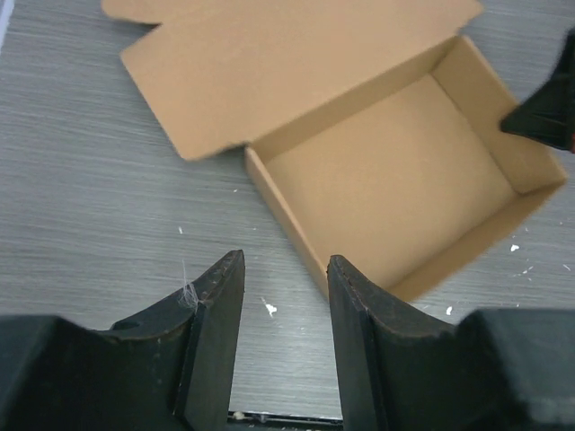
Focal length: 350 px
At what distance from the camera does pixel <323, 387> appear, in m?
0.346 m.
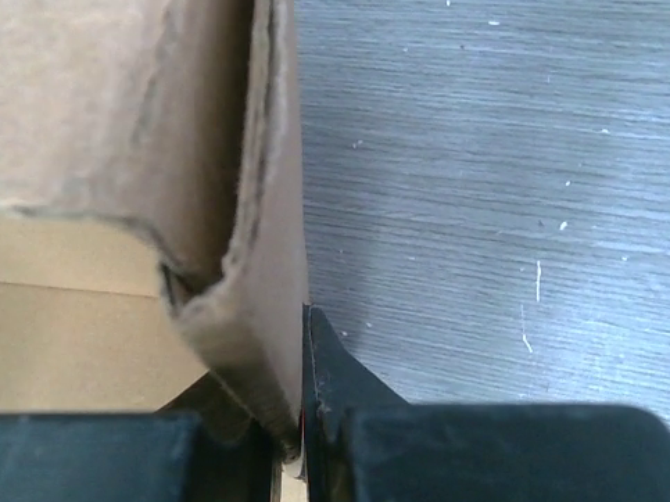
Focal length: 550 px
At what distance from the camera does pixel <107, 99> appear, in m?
0.053 m.
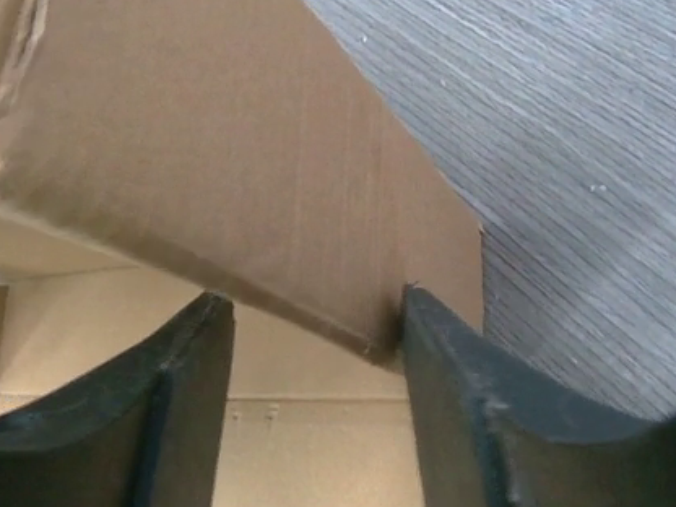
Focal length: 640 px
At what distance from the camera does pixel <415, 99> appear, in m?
0.251 m.
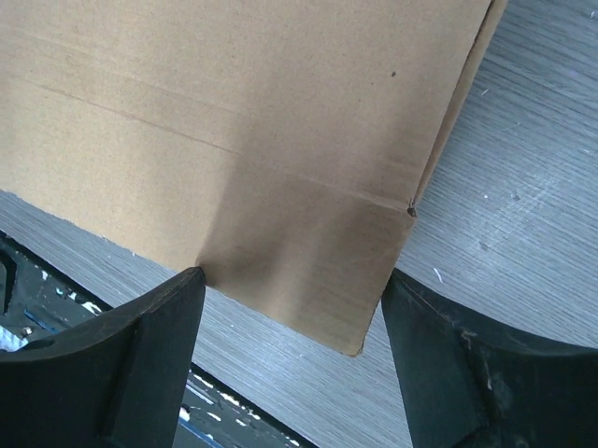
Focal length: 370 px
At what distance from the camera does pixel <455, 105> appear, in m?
0.104 m.
